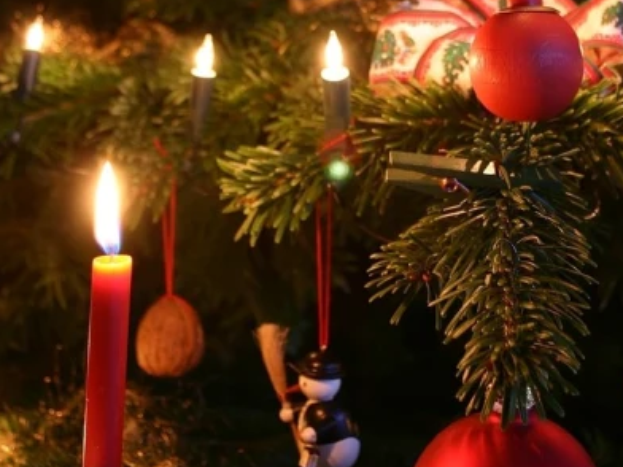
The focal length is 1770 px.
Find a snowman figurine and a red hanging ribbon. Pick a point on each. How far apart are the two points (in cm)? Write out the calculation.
Snowman figurine: at (320, 416), depth ≈ 71.6 cm
Red hanging ribbon: at (323, 264), depth ≈ 78.1 cm
Gap across the image ≈ 5.6 cm
Depth gap = 78.1 − 71.6 = 6.5 cm
Total distance = √(gap across the image² + depth gap²) = √(5.6² + 6.5²) = 8.6 cm
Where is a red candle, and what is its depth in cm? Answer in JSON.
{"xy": [107, 351], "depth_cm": 60.2}
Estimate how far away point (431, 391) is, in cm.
97.5
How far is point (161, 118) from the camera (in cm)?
78.3
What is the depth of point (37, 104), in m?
0.809
